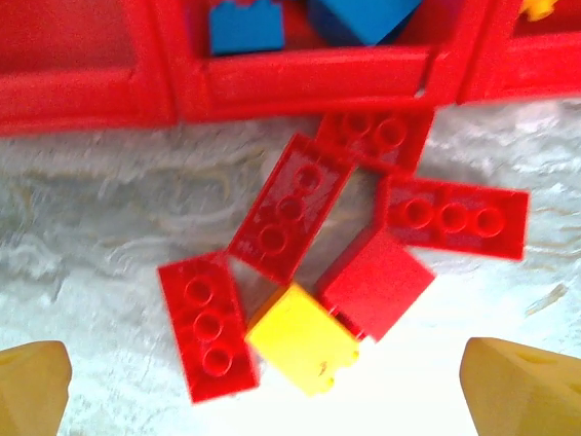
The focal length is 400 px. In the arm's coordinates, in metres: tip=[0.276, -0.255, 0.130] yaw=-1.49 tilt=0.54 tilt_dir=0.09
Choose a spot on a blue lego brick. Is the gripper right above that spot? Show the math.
Blue lego brick: pixel (239, 30)
Going straight down, the gripper lands at: (264, 311)
Error right in the picture ≈ -0.010 m
Error up in the picture ≈ 0.120 m
Picture right, in the arm's axes = (cos(yaw), sin(yaw)) = (cos(-1.49), sin(-1.49)) = (0.081, -0.997)
Picture up, in the arm's axes = (-sin(yaw), cos(yaw)) = (0.997, 0.081)
Move = error right · picture right + error up · picture up = -0.010 · (0.081, -0.997) + 0.120 · (0.997, 0.081) = (0.119, 0.020) m
Goal = tip + move = (0.276, -0.255) + (0.119, 0.020) = (0.395, -0.235) m
Distance to move = √(0.119² + 0.020²) = 0.121 m
Lined up (within 0.02 m)? 0.121 ≥ 0.02, so no
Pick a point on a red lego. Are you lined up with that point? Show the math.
Red lego: pixel (198, 285)
Going straight down, the gripper lands at: (264, 311)
Error right in the picture ≈ -0.029 m
Error up in the picture ≈ 0.009 m
Picture right, in the arm's axes = (cos(yaw), sin(yaw)) = (cos(-1.49), sin(-1.49)) = (0.081, -0.997)
Picture up, in the arm's axes = (-sin(yaw), cos(yaw)) = (0.997, 0.081)
Move = error right · picture right + error up · picture up = -0.029 · (0.081, -0.997) + 0.009 · (0.997, 0.081) = (0.007, 0.030) m
Goal = tip + move = (0.276, -0.255) + (0.007, 0.030) = (0.283, -0.225) m
Distance to move = √(0.007² + 0.030²) = 0.031 m
Lined up (within 0.02 m)? 0.031 ≥ 0.02, so no
